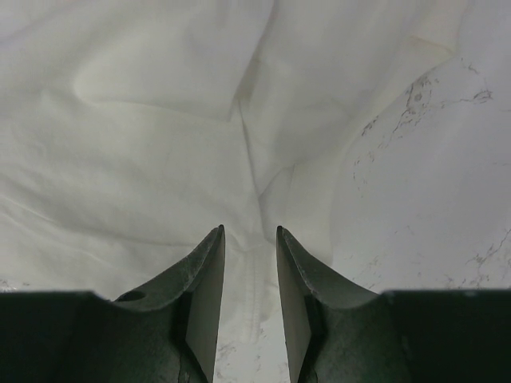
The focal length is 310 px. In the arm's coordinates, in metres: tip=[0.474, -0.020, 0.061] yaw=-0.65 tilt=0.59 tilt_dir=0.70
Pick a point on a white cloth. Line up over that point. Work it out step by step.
White cloth: at (162, 121)
Where the gripper would land: (240, 206)
Error right in the image ≈ -0.042 m
Error up in the image ≈ 0.051 m
Image right, in the arm's axes = (cos(yaw), sin(yaw)) = (cos(-0.65), sin(-0.65)) = (0.796, -0.605)
Image up, in the arm's axes = (-sin(yaw), cos(yaw)) = (0.605, 0.796)
Move = error right × image right + error up × image up = -0.042 × (0.796, -0.605) + 0.051 × (0.605, 0.796) = (-0.003, 0.066) m
Goal = tip + move = (0.474, -0.020) + (-0.003, 0.066) = (0.471, 0.046) m
Length of the move = √((-0.003)² + 0.066²) = 0.066 m
Lined up to begin with (within 0.02 m)? 0.066 ≥ 0.02, so no
